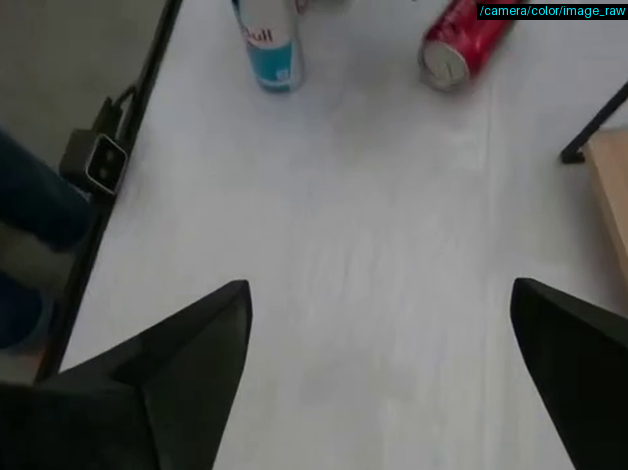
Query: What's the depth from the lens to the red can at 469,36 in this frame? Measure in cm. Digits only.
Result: 38.5
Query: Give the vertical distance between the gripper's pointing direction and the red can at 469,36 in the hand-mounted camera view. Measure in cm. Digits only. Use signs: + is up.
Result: 8.9
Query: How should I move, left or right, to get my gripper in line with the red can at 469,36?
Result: right
